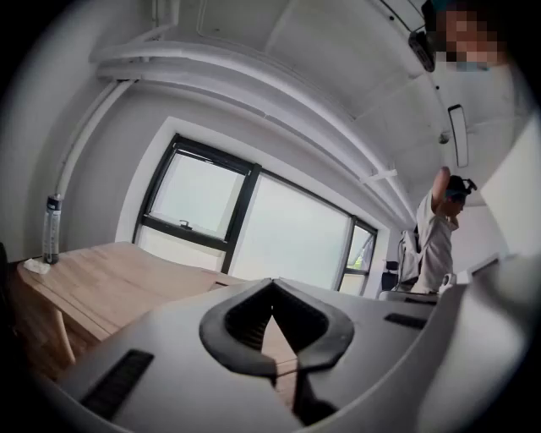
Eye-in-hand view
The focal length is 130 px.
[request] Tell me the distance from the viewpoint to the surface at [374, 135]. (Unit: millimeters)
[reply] Approximately 1052 millimeters
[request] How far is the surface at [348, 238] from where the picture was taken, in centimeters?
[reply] Approximately 181.8 centimeters
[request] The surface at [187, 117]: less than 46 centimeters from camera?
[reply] No
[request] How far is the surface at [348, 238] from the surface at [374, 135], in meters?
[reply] Approximately 1.465 meters
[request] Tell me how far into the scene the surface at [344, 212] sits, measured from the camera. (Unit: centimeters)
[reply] Approximately 181.8 centimeters
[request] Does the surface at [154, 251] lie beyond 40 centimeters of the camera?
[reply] Yes
